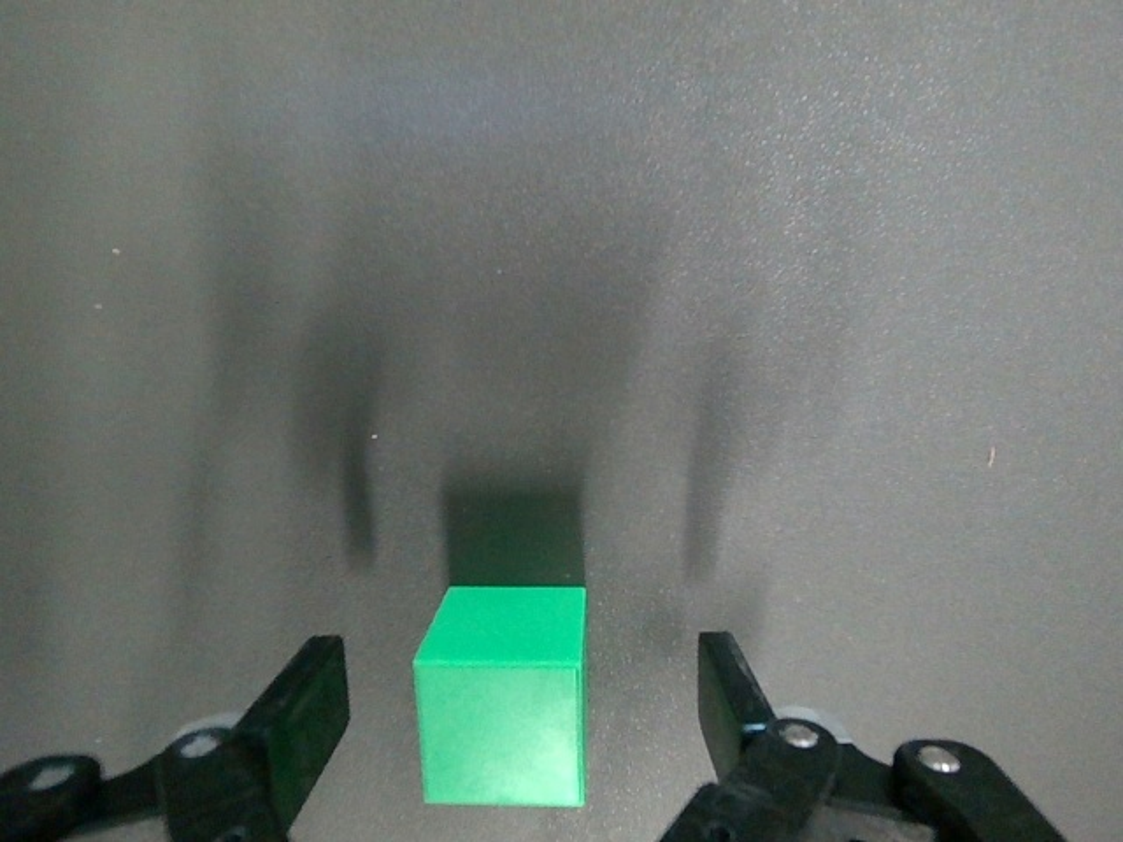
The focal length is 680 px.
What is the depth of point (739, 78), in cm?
13.6
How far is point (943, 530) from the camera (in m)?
0.15
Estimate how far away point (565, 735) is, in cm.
13.6
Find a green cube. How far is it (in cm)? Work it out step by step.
Location: (500, 656)
Endpoints: (500, 588), (500, 804)
Size in pixels = 804 - 588 = 216 px
True size ≈ 4.5 cm
Depth = focal length * true size / size in pixels = 680 * 4.5 / 216 = 14.2 cm
